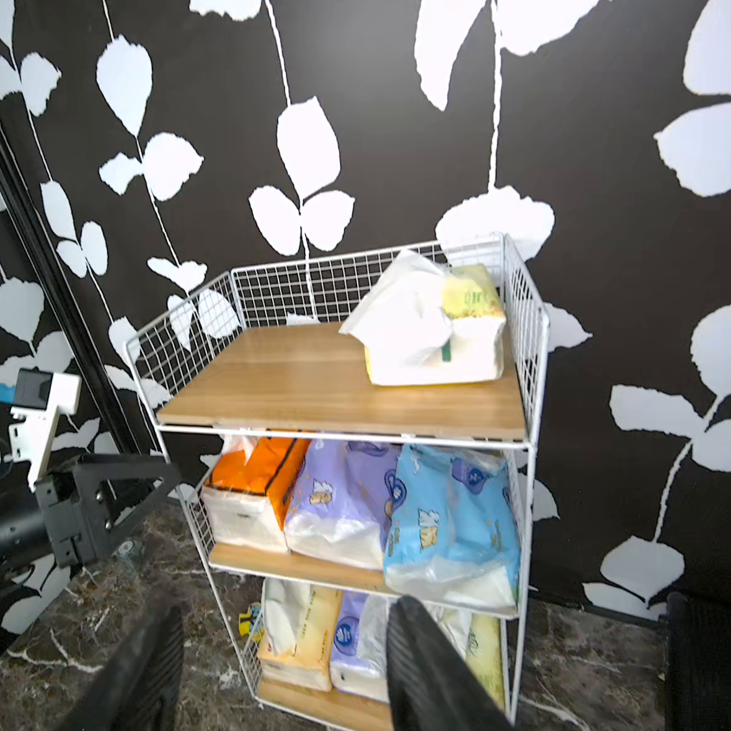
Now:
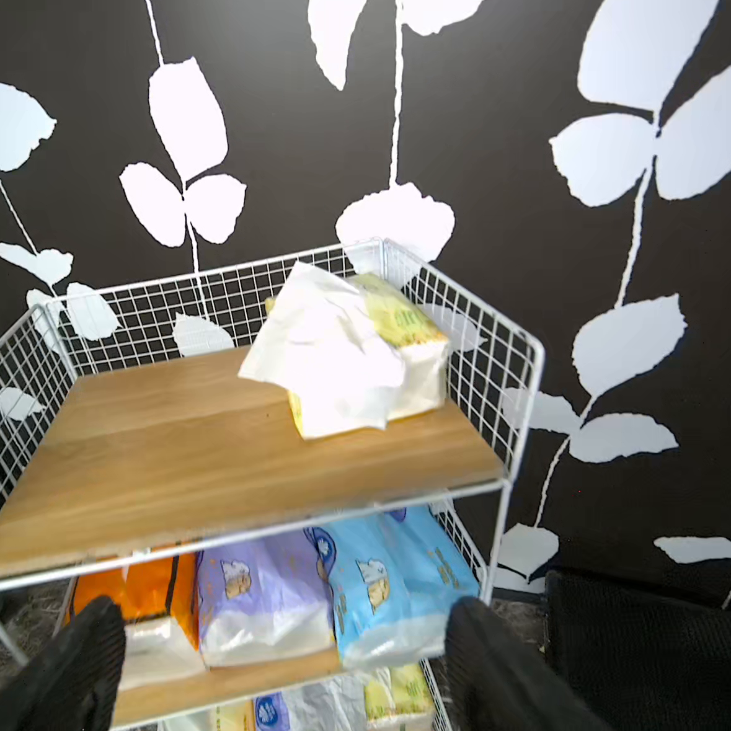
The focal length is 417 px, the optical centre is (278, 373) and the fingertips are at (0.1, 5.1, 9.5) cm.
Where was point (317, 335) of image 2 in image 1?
[393, 304]
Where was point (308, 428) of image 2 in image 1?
[376, 375]
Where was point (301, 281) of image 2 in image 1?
[400, 264]
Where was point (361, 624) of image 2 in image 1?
[408, 556]
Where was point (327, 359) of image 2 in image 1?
[395, 322]
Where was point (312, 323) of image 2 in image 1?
[393, 294]
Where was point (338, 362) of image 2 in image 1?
[402, 325]
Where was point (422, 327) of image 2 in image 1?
[485, 305]
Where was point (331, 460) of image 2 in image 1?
[390, 401]
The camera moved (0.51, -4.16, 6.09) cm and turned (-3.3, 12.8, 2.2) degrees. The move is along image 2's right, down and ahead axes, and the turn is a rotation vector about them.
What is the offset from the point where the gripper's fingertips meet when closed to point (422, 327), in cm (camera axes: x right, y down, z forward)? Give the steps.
In image 1: (485, 305)
Lens distortion: small
Without the rotation = (485, 305) rotated by (3.3, -12.8, -2.2) degrees = (378, 281)
Disparity in y = 281 - 327 = -46 px
Pixels from centre = 281 - 373 = -92 px
Depth = (focal length * move down - pixels from centre * move ahead) / disparity = (417 * (-4.16) - (-92) * 6.09) / (-46) = (-1734.72 - (-560.28)) / (-46) = -1174.44 / (-46) = 25.5 cm
Right of the camera ~ 8.8 cm
Down from the camera ~ -2.6 cm
From the fingertips = (right, down, depth) - fingertips = (8.8, -2.6, 25.5) - (0.1, 5.1, 9.5) = (8.7, -7.7, 16.0) cm
Between the fingers? no
